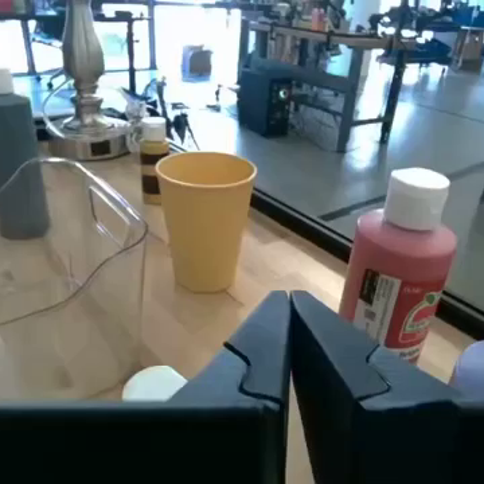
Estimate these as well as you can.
(1) If you stood behind the camera looking the way it points, which hand would be on the side of the white cap at (417,192): right or left?
(A) left
(B) right
Solution: (B)
(2) For the longest reach from an image edge to the white cap at (417,192), should the arm enter from the left or right edge?
(A) left
(B) right
Solution: (A)
(3) Gripper's leading side when heading for the pink bottle at (402,253), camera view: left or right?
(A) left
(B) right
Solution: (B)
